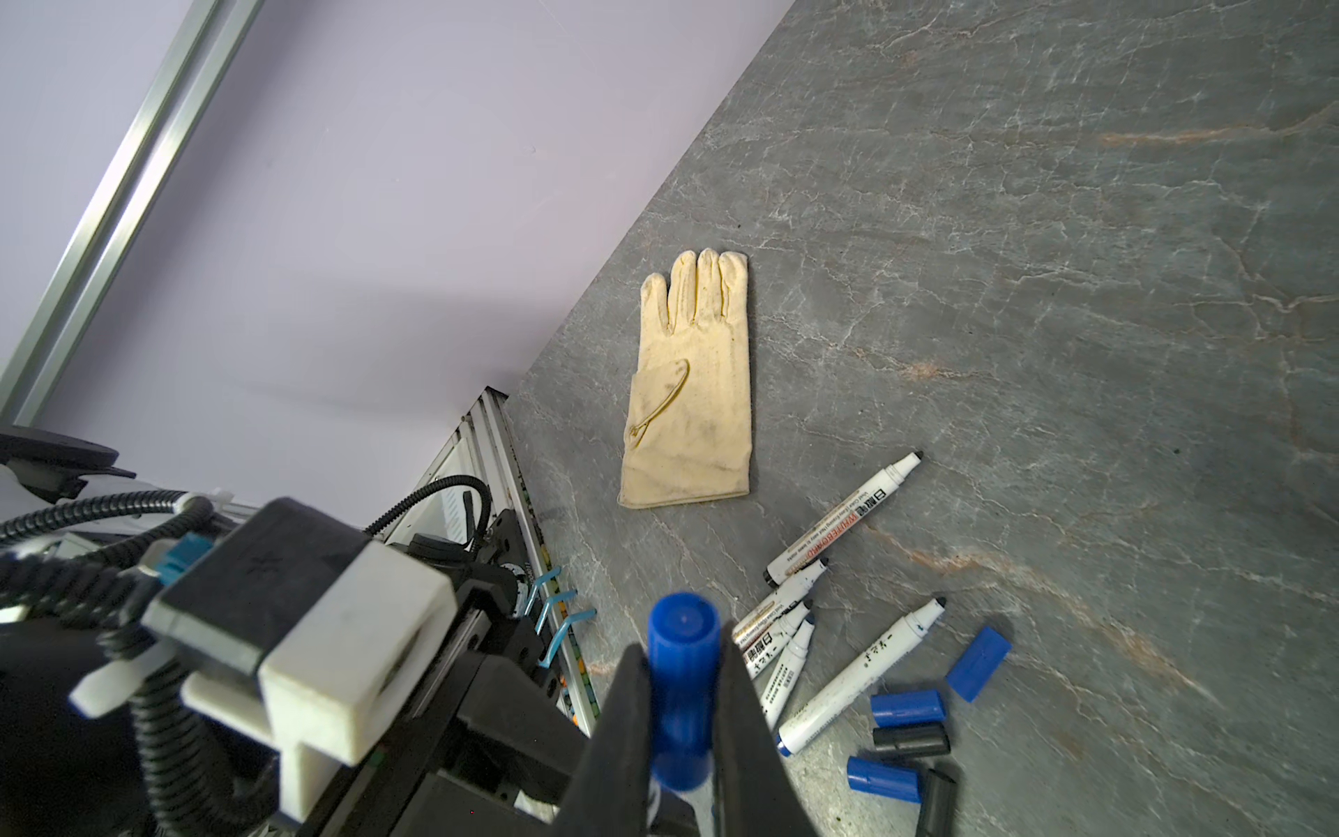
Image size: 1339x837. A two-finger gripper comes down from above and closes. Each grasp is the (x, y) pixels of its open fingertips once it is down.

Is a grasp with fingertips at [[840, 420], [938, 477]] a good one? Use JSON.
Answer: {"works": false, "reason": "off_balance"}

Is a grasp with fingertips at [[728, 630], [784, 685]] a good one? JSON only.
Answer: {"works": false, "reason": "finger_hits_object"}

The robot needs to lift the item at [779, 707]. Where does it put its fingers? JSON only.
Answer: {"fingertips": [[782, 533], [842, 580]]}

